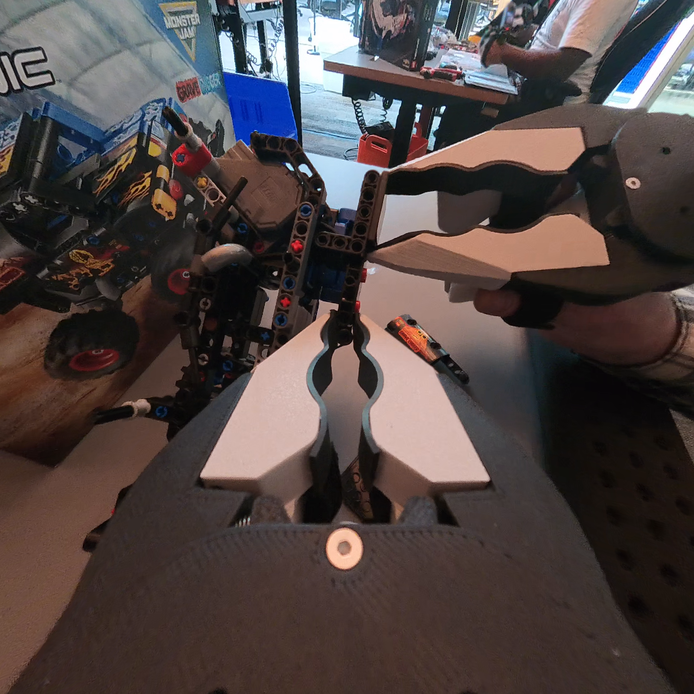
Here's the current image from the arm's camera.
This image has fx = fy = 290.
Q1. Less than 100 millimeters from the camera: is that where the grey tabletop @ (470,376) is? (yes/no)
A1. no

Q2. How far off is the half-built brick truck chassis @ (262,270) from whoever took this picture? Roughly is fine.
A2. That's 132 millimeters.

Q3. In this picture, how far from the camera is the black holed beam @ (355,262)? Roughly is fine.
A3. Somewhere near 132 millimeters.

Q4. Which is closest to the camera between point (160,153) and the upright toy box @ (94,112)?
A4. The upright toy box @ (94,112) is nearer the lens.

